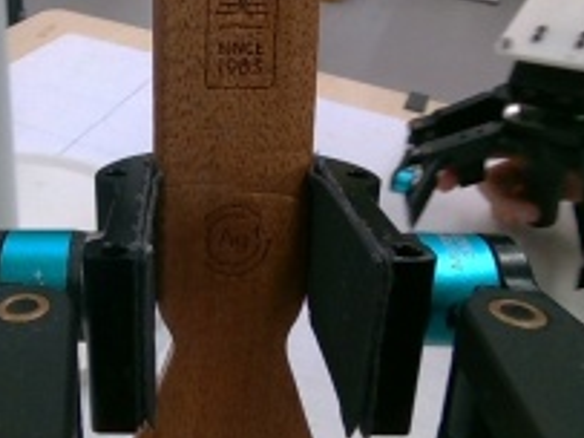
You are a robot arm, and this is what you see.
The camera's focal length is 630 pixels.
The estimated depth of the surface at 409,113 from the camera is 65 centimeters.
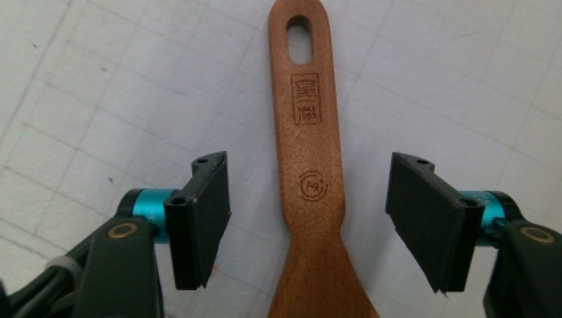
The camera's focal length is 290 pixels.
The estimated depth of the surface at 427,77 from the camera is 12 centimeters.
